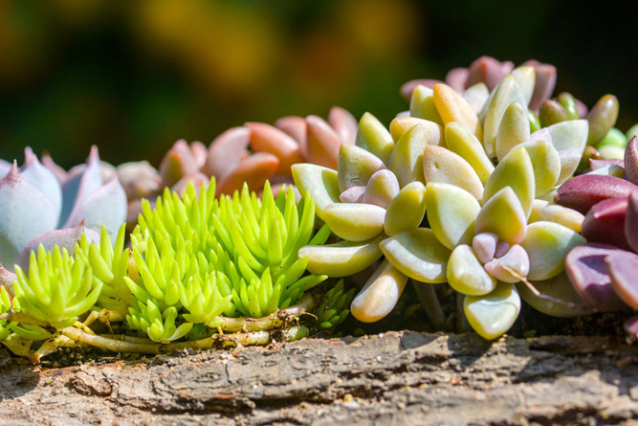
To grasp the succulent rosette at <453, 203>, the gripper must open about 7.1 cm.
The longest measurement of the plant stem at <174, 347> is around 7.1 cm.
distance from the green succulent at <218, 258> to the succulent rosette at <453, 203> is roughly 6.4 cm
